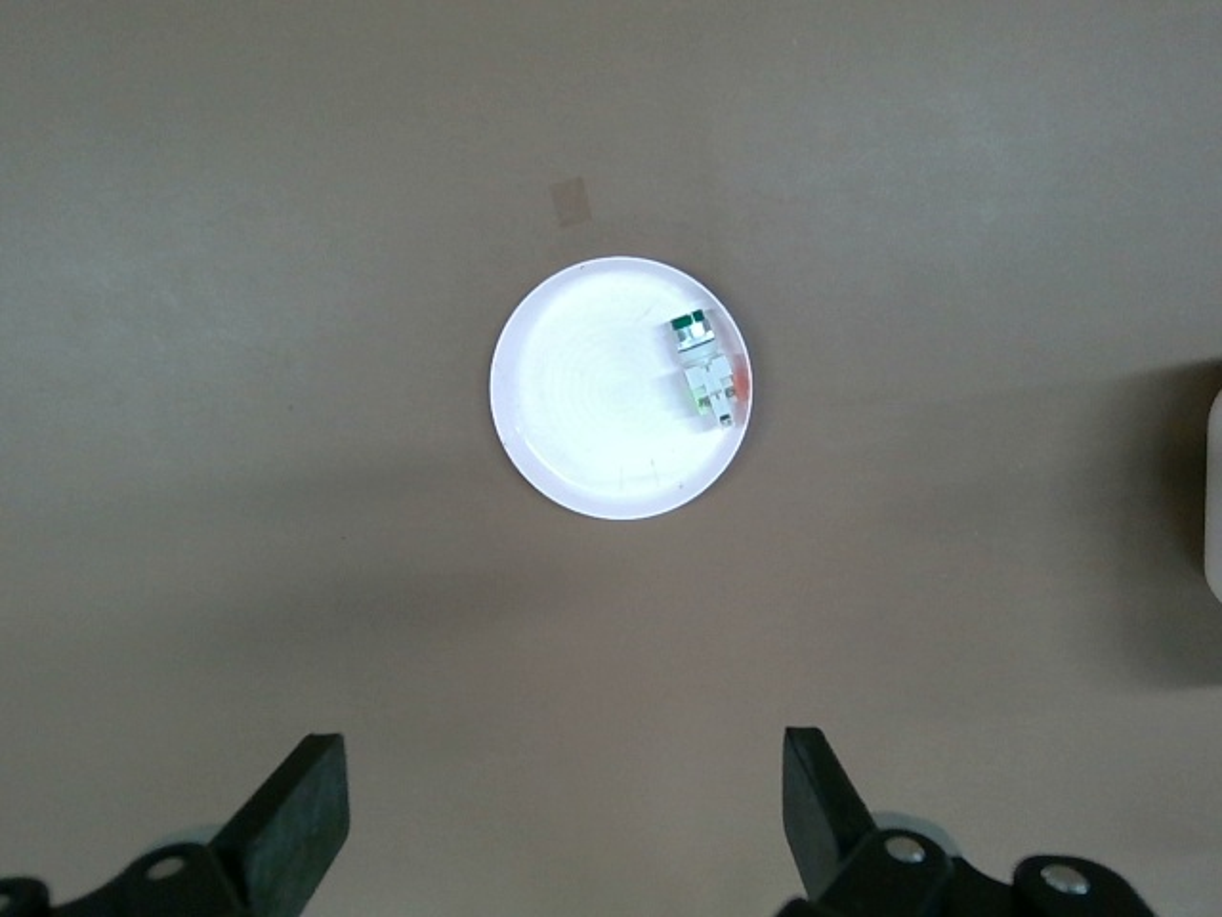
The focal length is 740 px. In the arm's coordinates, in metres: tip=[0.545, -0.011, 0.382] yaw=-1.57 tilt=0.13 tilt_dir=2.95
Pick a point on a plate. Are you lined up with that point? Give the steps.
Plate: at (600, 425)
Going straight down, the gripper lands at: (615, 439)
Offset right in the image ~ -0.011 m
Offset up in the image ~ 0.011 m
Image right, in the arm's axes = (cos(yaw), sin(yaw)) = (cos(-1.57), sin(-1.57)) = (0.001, -1.000)
Image up, in the arm's axes = (-sin(yaw), cos(yaw)) = (1.000, 0.001)
Move = offset right * image right + offset up * image up = -0.011 * (0.001, -1.000) + 0.011 * (1.000, 0.001) = (0.011, 0.011) m
Goal = tip + move = (0.545, -0.011) + (0.011, 0.011) = (0.556, 0.000) m
Length of the move = sqrt(0.011**2 + 0.011**2) = 0.016 m
Lined up (within 0.02 m)? 0.016 < 0.02, so yes
